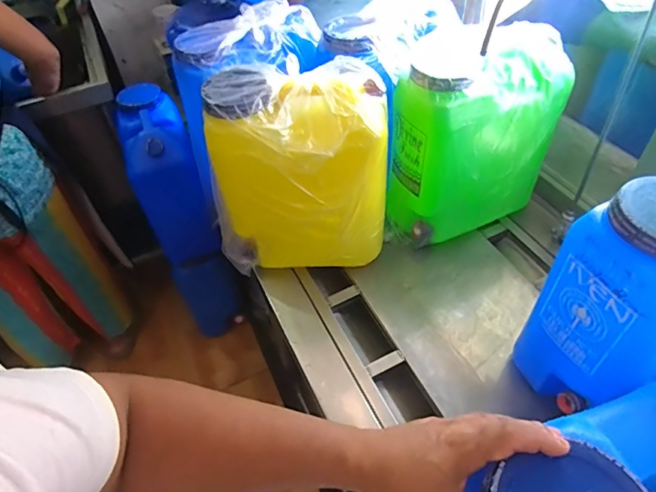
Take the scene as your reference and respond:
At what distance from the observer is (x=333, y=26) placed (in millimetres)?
936

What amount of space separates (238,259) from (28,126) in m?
0.750

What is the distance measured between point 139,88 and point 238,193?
624 mm

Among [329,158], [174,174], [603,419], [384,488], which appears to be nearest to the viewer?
[384,488]

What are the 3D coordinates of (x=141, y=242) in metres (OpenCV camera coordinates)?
(-0.718, -0.017, 1.734)

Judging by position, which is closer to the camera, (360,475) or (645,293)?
(360,475)

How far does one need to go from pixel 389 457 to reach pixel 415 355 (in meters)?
0.551

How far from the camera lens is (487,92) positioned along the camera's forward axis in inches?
32.08

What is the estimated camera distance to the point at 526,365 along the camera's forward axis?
820 millimetres

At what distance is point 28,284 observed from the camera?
1303 millimetres

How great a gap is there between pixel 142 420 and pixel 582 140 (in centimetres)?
107.5

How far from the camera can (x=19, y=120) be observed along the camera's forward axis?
1.217 meters

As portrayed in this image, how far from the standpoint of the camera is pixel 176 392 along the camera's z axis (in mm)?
371

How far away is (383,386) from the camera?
0.889 metres

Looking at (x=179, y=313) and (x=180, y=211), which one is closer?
(x=180, y=211)

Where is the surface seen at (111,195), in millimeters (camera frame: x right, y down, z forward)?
(-747, -178, 1545)

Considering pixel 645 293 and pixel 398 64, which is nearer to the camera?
pixel 645 293

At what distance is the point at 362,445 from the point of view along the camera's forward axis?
14.91 inches

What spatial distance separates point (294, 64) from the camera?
2.740ft

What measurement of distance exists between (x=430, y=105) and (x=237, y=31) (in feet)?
1.462

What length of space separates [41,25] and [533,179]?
1.865m

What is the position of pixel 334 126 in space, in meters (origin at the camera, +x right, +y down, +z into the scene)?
(0.011, -0.206, 0.769)

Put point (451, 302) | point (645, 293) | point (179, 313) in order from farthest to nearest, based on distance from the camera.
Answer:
point (179, 313) → point (451, 302) → point (645, 293)
